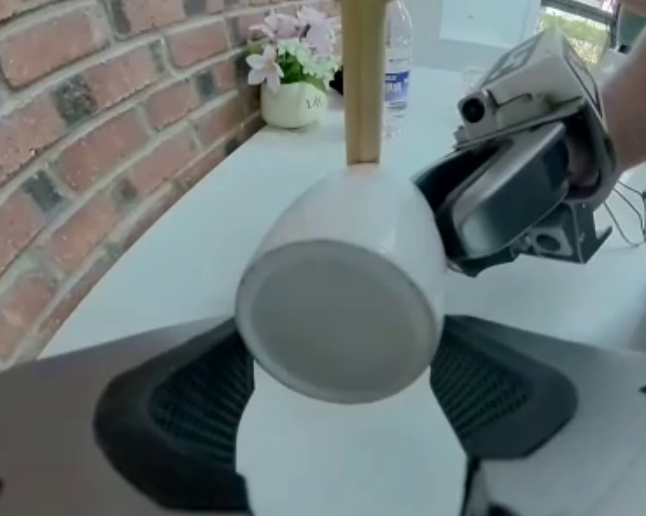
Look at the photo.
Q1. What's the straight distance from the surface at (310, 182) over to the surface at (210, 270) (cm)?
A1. My estimate is 16.6 cm.

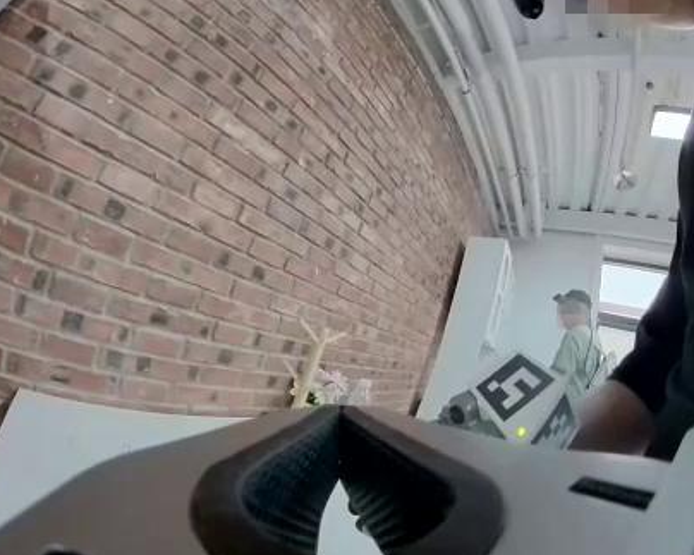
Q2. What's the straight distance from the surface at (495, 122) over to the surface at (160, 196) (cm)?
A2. My estimate is 181.3 cm.

